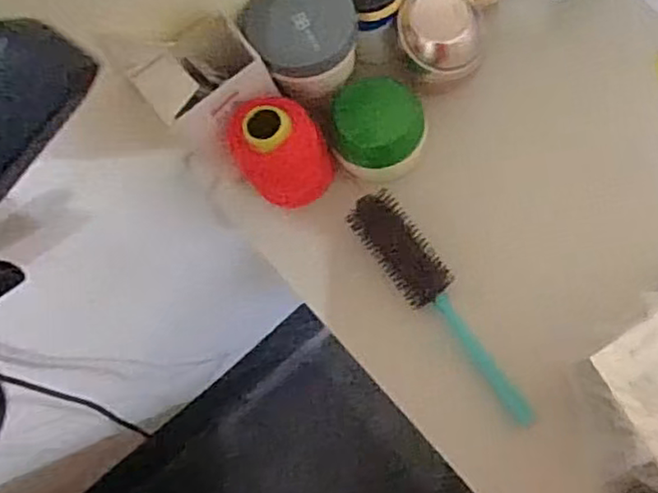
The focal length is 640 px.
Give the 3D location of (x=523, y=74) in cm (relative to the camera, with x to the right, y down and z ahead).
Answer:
(16.6, -14.7, 51.5)

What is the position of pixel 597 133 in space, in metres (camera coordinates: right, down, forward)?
(0.220, -0.092, 0.487)

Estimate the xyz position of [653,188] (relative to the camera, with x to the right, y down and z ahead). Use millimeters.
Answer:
(260, -45, 472)

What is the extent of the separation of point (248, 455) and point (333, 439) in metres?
0.146

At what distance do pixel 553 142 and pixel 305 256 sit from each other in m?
0.221

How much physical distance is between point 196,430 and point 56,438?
403 millimetres

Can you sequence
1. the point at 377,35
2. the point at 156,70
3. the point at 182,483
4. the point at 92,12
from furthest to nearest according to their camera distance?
the point at 182,483 → the point at 377,35 → the point at 156,70 → the point at 92,12

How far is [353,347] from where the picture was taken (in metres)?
0.480

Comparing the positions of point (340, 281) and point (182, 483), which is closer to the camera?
point (340, 281)

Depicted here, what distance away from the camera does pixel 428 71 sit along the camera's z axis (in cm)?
47.5

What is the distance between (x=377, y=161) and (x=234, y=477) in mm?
845

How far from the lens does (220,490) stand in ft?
3.827

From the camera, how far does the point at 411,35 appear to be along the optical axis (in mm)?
462

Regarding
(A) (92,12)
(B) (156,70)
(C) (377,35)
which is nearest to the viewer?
(A) (92,12)

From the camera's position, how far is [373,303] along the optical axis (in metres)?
0.479

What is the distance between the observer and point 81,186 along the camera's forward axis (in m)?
0.523

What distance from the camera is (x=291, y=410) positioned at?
121.7 centimetres

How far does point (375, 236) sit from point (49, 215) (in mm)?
232

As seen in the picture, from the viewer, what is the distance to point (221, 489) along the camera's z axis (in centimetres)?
116.7

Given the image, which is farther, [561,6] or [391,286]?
[561,6]

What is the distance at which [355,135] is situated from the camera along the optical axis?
471 millimetres

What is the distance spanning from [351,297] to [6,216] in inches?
9.11

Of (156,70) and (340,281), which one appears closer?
(156,70)
